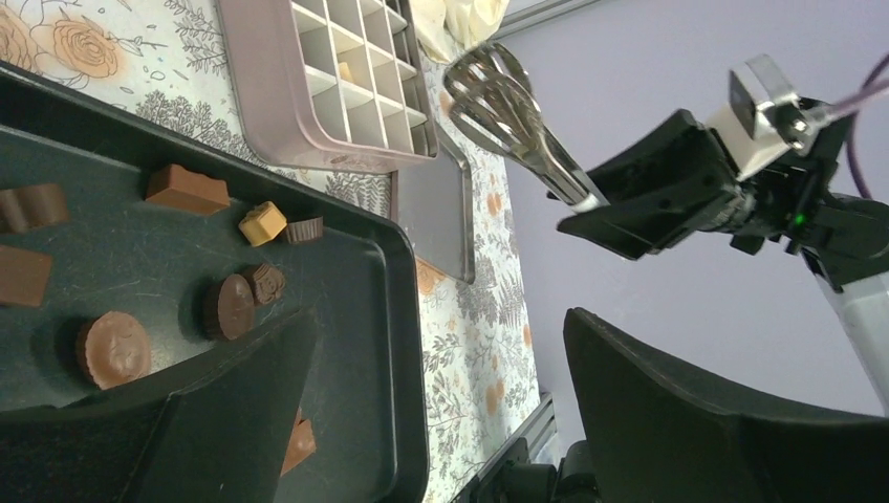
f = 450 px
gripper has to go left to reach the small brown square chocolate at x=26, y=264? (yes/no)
Yes

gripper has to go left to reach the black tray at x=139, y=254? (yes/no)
Yes

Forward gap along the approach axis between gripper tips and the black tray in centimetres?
6.1 cm

